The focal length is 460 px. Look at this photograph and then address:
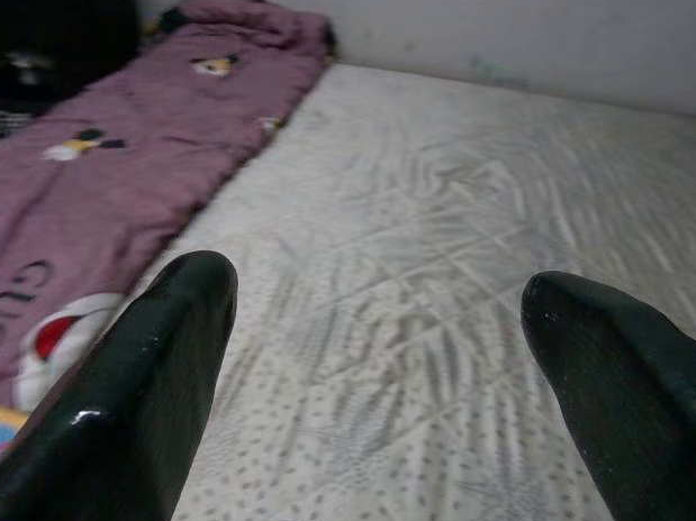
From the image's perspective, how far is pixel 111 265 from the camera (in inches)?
22.06

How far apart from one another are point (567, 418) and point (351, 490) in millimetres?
370

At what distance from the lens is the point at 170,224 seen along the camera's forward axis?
64.0cm

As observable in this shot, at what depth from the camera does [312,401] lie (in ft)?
1.55

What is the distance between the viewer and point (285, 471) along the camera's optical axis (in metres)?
0.42

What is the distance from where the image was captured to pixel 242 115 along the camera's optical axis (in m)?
0.90

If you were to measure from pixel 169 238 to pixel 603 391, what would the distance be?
0.64 m

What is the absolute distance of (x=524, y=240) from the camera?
70.6 centimetres

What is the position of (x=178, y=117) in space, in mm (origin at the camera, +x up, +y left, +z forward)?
(274, 324, 877)

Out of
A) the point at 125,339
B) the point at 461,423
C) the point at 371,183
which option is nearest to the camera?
the point at 125,339

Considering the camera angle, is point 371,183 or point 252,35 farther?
point 252,35

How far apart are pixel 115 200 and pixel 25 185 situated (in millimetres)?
150

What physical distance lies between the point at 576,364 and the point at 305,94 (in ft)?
3.45

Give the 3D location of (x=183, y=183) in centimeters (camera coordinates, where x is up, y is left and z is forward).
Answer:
(11.9, 25.3, 70.8)

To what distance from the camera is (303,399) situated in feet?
1.56

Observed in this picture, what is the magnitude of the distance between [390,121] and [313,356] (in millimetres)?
636

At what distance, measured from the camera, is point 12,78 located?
1.08 meters

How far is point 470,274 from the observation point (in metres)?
0.64

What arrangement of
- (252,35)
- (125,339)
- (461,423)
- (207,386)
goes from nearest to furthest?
(125,339)
(207,386)
(461,423)
(252,35)

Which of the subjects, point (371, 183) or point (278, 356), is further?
point (371, 183)

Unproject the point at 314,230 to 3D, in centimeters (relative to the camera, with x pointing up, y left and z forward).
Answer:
(4.5, 5.1, 68.7)

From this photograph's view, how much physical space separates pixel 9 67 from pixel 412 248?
1.05 m

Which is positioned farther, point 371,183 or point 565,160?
point 565,160
